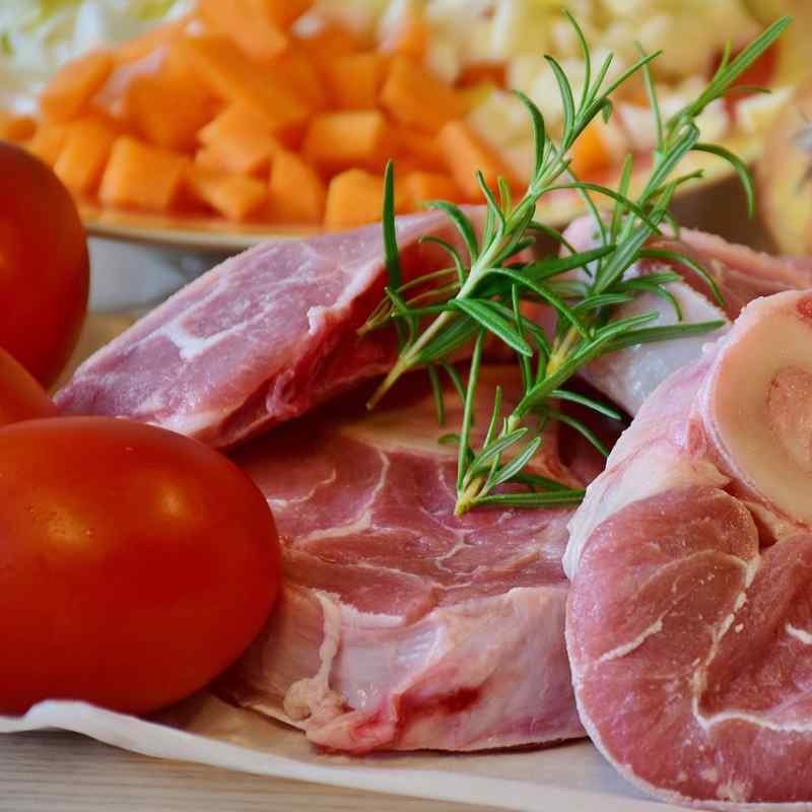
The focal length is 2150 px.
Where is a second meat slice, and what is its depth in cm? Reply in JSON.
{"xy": [408, 593], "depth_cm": 44.9}
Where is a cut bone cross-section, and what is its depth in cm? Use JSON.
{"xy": [810, 427], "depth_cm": 44.5}
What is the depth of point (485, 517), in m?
0.485
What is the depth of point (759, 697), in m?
0.420
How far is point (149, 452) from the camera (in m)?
0.436
